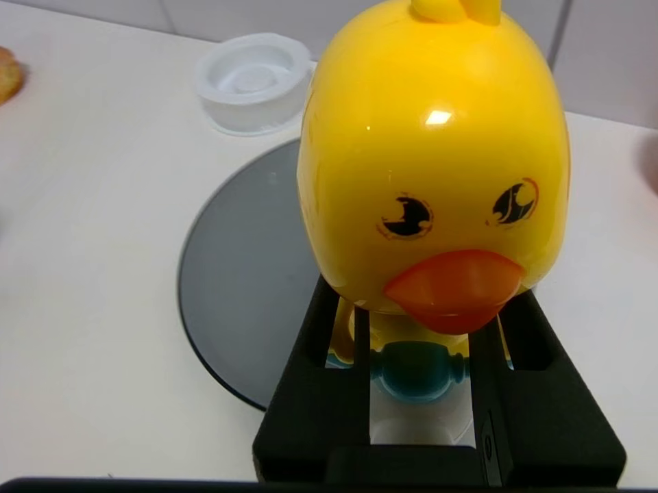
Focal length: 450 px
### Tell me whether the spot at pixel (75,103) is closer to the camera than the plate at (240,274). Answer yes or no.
No.

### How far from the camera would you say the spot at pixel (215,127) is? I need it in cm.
Estimated at 44.5 cm.

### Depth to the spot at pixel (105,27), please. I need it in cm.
It's 61.6 cm away.

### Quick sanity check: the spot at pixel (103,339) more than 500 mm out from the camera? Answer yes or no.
No.

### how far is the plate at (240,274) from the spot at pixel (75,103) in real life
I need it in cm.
The distance is about 32.9 cm.

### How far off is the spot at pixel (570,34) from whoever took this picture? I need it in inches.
Around 13.1 in.

